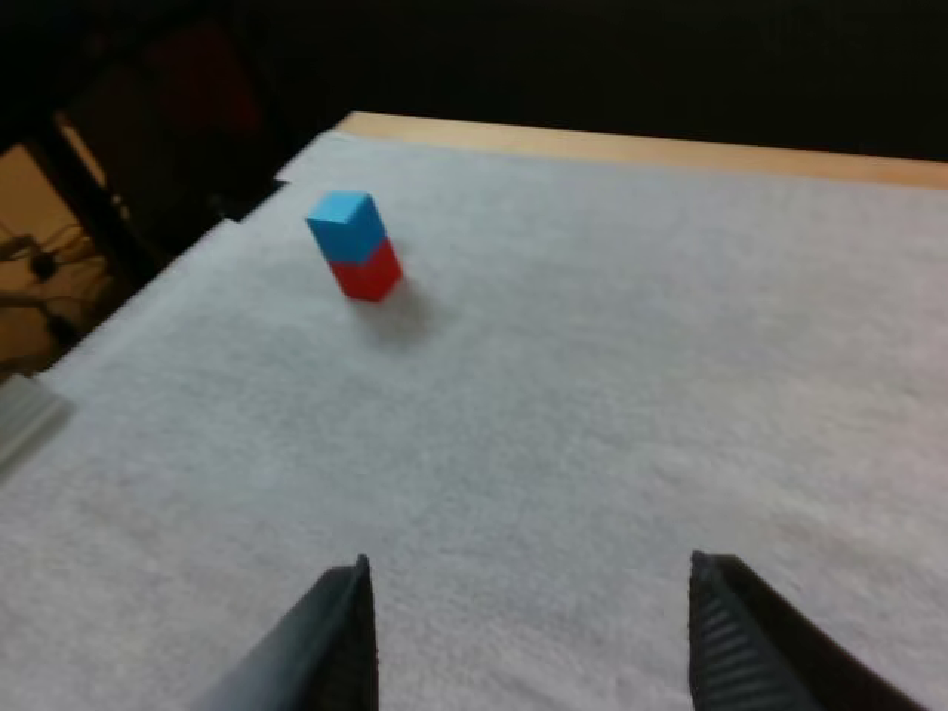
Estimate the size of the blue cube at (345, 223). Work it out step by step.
Physical size ≈ 5.9 cm
Edges: (330, 193), (364, 261)
Size in the image = √((364 - 330)² + (261 - 193)²) = 76 px
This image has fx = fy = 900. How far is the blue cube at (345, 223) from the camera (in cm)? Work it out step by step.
Distance = focal length × physical size / size in the image = 900 × 5.9 / 76 = 69.9 cm
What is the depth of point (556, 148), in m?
0.827
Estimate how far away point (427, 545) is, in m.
0.531
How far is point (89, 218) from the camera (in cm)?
170.8
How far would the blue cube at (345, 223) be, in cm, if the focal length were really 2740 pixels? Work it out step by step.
Distance = focal length × physical size / size in the image = 2740 × 5.9 / 76 = 212.7 cm
